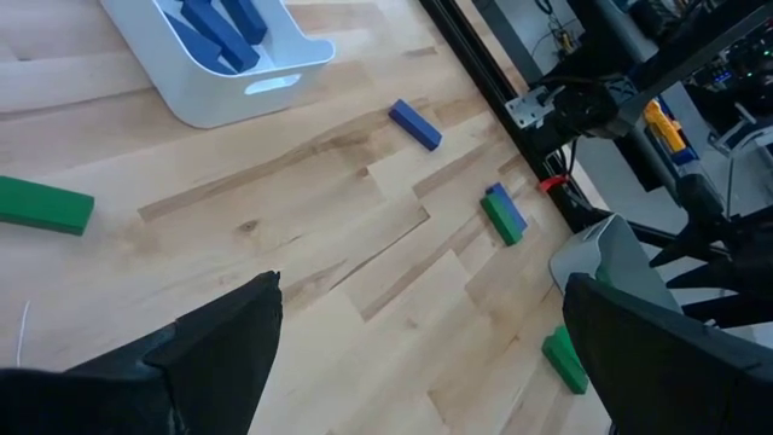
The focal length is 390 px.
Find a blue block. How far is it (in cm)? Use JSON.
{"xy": [404, 114], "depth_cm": 48.9}
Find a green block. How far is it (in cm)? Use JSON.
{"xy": [39, 206], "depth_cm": 24.0}
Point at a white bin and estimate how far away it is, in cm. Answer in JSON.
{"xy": [210, 98], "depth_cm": 30.1}
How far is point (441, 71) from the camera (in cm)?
60.7
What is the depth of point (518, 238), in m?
0.528
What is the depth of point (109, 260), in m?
0.262
